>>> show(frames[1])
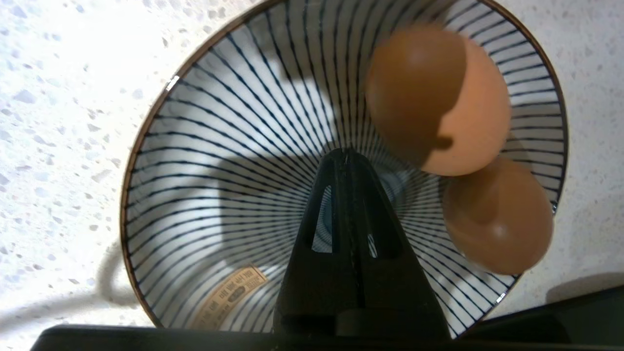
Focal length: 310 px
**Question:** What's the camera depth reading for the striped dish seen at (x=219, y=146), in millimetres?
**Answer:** 123

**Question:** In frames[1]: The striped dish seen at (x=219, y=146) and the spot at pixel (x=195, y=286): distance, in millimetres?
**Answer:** 63

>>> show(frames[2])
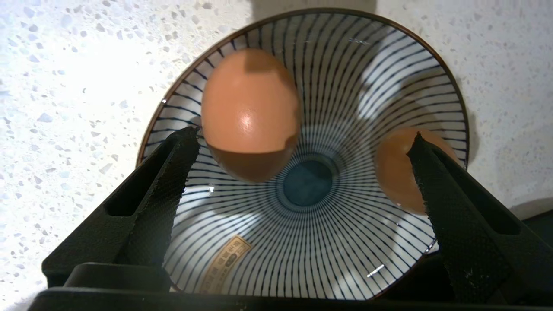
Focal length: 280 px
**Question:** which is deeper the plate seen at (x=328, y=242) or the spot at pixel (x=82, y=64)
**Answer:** plate seen at (x=328, y=242)

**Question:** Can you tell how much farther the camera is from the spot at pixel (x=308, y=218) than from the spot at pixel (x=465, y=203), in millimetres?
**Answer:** 96

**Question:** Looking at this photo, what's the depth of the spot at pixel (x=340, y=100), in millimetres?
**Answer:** 160

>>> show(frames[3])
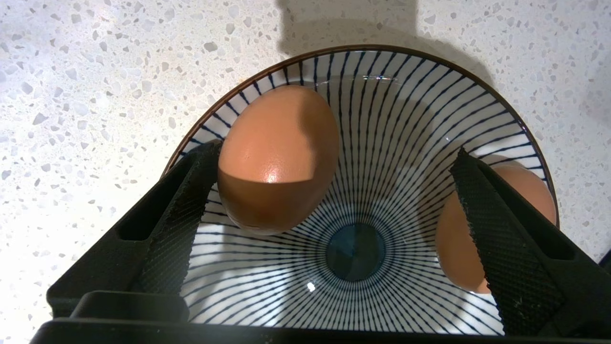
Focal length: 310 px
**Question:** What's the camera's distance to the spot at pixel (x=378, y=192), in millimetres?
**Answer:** 155

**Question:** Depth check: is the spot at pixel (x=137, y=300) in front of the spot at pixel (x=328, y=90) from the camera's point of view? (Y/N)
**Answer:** Y

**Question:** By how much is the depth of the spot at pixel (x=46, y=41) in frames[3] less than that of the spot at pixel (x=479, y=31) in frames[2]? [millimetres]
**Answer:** 38

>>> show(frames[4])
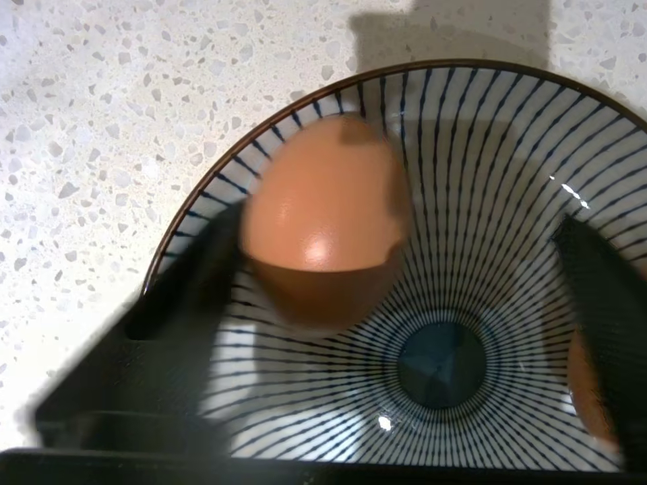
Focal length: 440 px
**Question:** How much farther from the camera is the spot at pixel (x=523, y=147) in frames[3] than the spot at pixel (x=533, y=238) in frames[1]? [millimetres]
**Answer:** 21

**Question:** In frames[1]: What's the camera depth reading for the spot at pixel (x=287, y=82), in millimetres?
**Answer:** 120

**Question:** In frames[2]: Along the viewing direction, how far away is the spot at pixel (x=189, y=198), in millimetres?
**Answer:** 152

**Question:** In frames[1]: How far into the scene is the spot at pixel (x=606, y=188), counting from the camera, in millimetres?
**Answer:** 195

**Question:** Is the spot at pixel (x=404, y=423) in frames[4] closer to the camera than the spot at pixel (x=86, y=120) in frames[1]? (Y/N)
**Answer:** N

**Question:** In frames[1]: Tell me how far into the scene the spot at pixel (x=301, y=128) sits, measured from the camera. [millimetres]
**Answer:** 128

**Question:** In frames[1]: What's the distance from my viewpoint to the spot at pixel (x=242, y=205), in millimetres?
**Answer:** 135

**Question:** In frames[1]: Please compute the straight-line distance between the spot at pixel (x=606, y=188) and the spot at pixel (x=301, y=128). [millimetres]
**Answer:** 203

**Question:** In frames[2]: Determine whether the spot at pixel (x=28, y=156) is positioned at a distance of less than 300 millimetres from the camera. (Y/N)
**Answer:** Y

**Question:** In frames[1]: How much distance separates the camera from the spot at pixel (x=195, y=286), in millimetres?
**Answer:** 137

